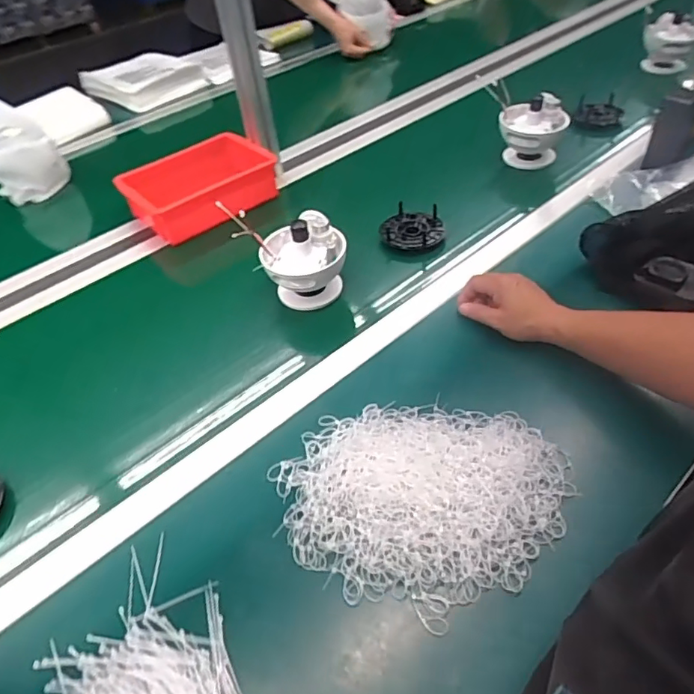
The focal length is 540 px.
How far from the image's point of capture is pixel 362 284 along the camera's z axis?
1.048 meters

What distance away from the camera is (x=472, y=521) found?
0.499 m

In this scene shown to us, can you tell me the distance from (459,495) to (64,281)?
71.6 cm

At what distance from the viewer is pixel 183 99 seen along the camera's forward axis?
1.396m

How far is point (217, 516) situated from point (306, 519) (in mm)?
94

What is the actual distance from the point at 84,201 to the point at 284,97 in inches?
28.85

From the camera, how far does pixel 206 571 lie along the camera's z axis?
51.2cm

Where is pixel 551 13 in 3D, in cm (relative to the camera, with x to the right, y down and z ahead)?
(86.6, -141.4, 225.3)

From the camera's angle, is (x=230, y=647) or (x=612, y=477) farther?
(x=612, y=477)

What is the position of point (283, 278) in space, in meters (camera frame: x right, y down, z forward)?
(-0.085, -0.091, 0.721)

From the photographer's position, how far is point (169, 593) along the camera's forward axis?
19.65 inches

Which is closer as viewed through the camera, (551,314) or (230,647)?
(230,647)

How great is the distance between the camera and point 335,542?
20.09 inches

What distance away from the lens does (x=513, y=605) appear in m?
0.469

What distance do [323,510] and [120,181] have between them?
2.354ft

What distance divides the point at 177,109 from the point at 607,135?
3.402ft

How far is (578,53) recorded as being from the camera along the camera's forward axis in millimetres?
1439

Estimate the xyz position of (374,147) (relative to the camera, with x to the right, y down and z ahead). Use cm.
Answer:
(5.8, -42.0, 112.5)

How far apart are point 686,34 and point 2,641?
1584 millimetres

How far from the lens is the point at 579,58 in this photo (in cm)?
142.7

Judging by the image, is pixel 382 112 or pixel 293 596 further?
pixel 382 112

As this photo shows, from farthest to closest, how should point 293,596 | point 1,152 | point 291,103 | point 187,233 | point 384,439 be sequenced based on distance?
point 291,103, point 1,152, point 187,233, point 384,439, point 293,596

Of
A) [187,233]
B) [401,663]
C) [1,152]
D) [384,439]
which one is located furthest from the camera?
[1,152]
